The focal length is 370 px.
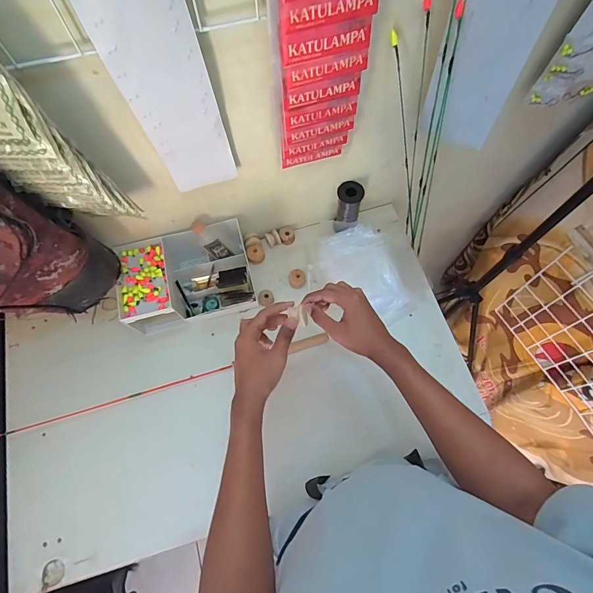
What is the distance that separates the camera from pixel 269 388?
45.9cm

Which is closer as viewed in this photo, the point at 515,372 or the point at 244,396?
the point at 244,396

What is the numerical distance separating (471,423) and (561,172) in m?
0.605

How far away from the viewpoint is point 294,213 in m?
0.751

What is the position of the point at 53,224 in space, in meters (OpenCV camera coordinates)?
(-0.322, -0.096, 0.488)

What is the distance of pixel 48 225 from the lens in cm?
47.8

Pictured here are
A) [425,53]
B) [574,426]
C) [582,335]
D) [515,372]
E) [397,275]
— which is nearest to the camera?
[425,53]

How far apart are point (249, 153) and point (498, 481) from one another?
52.0 centimetres

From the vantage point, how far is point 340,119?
50.6cm

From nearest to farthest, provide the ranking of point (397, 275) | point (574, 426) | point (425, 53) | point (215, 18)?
point (215, 18) < point (425, 53) < point (397, 275) < point (574, 426)

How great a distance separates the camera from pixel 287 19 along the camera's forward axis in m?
0.357

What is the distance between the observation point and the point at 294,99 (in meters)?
0.448

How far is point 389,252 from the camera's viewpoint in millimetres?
718

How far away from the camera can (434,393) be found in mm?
434

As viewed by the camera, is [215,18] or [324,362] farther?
[324,362]

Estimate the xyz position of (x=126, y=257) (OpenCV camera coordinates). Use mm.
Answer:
(-310, -71, 670)

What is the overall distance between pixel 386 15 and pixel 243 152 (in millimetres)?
249

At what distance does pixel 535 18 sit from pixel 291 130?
0.289 m

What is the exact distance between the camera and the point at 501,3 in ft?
1.260

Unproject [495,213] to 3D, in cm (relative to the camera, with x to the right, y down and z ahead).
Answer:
(53.9, -22.5, 99.7)

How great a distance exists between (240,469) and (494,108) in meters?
0.552

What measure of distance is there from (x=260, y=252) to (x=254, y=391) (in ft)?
1.173

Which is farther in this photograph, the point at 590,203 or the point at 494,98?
the point at 590,203
